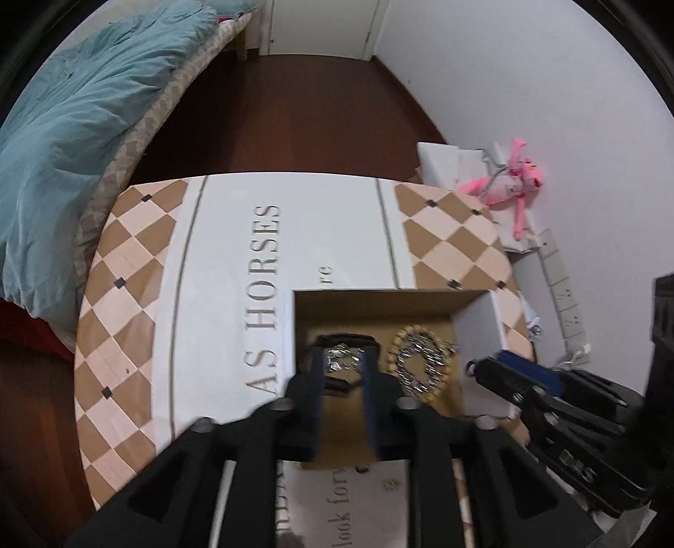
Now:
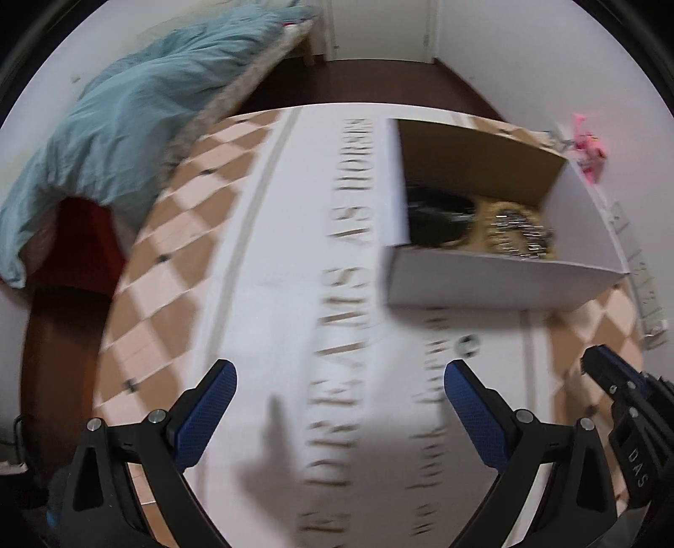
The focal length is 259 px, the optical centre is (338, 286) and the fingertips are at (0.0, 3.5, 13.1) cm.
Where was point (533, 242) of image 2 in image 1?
[434, 366]
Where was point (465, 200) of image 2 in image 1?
[370, 345]
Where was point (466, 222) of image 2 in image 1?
[365, 381]
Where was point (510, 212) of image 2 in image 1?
[417, 336]
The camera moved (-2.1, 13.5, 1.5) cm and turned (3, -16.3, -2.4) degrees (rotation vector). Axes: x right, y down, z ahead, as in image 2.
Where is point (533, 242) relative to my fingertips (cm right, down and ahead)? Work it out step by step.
Match in image 1: (434, 366)
Lens distortion: too large to triangulate
Depth ≈ 17.9 cm
Right of the camera ≈ 17.3 cm
Down from the camera ≈ -3.9 cm
Offset = (right, down, depth) − fingertips = (17.3, -3.9, 17.9) − (0.0, 3.5, 13.1) = (17.3, -7.4, 4.8) cm
Would the fingertips close on that exact spot? no
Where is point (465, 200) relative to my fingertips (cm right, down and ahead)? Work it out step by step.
Match in image 1: (370, 345)
Lens distortion: too large to triangulate
Depth ≈ 18.5 cm
Right of the camera ≈ 10.3 cm
Down from the camera ≈ -7.0 cm
Offset = (right, down, depth) − fingertips = (10.3, -7.0, 18.5) − (0.0, 3.5, 13.1) = (10.3, -10.5, 5.4) cm
Would the fingertips close on that exact spot? no
